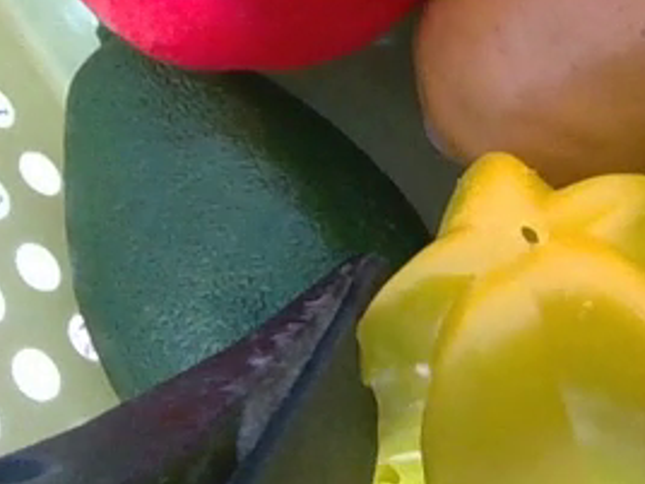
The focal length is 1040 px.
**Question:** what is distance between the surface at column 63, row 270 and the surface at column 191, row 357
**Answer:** 4.0 cm

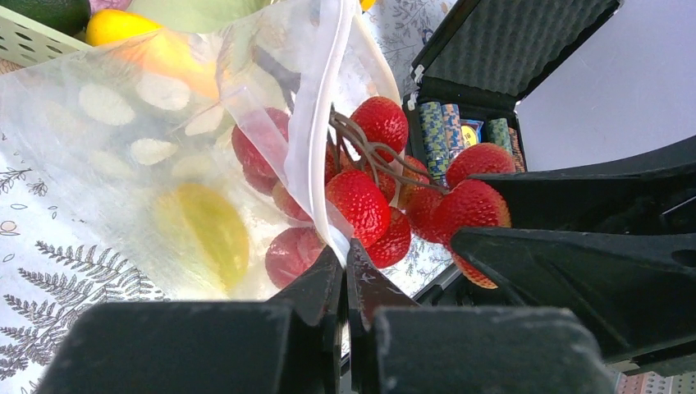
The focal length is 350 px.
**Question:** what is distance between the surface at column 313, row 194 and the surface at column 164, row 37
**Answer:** 22.8 cm

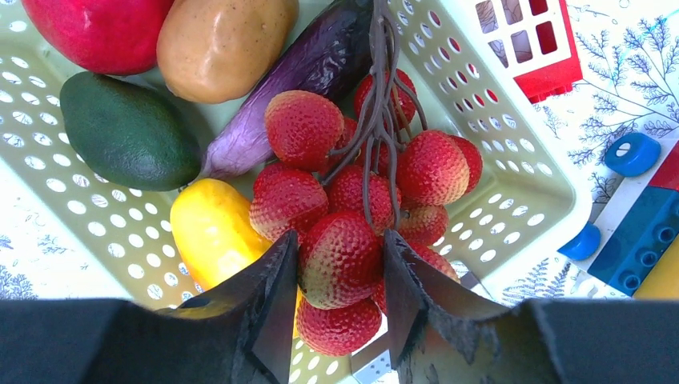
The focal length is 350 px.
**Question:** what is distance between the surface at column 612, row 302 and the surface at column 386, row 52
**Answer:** 13.8 cm

